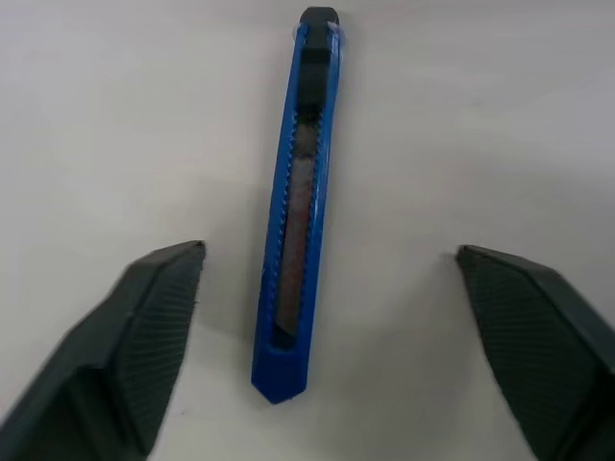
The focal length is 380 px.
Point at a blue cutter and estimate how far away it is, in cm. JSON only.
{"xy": [286, 302], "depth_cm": 9.8}
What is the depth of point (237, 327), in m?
0.100
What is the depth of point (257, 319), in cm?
10.1
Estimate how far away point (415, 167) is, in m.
0.109
